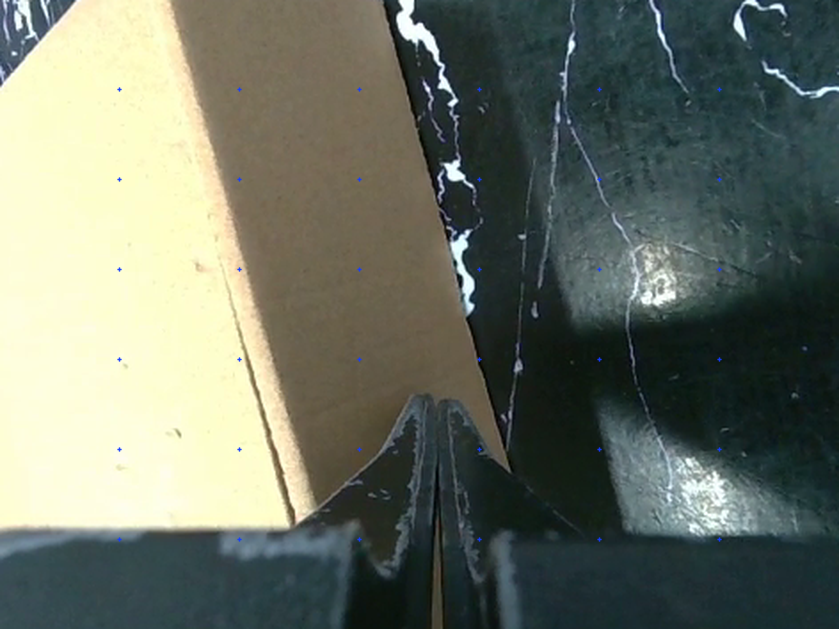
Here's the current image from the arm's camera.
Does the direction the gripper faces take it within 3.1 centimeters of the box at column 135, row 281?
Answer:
no
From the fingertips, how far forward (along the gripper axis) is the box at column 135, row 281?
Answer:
around 2.2 centimeters
